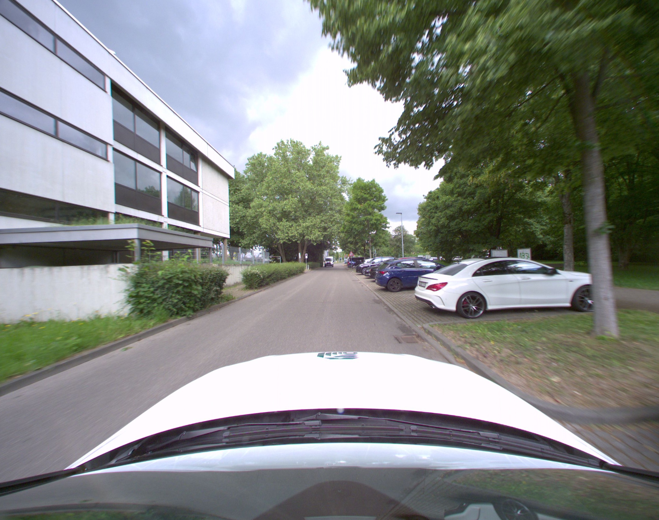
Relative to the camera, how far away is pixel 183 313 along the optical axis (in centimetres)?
658

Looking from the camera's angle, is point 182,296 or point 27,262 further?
point 27,262

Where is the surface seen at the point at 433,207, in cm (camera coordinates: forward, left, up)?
(2922, -1180, 601)

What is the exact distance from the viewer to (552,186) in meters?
9.35

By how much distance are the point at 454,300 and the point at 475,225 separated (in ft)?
63.9

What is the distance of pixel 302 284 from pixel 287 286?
1.46 m

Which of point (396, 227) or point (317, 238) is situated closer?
point (317, 238)

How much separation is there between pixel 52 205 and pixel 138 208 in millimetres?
2843

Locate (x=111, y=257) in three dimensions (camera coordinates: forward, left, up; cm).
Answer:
(983, 888, 5)

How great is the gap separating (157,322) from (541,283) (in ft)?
30.0

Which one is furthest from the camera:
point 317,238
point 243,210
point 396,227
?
point 396,227

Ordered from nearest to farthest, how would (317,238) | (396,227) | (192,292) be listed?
(192,292) < (317,238) < (396,227)

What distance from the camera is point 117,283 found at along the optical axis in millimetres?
6229

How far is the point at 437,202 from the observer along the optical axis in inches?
1112

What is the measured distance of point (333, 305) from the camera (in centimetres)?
855

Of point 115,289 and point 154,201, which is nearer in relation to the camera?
point 115,289

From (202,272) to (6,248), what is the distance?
499cm

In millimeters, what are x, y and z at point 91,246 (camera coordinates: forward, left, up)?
(7479, 7370, 359)

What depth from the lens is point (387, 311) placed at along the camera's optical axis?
24.0 ft

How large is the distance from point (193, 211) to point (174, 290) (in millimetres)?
12270

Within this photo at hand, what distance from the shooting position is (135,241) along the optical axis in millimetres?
6164

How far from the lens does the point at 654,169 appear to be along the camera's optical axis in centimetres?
1231

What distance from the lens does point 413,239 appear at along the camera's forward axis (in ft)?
168
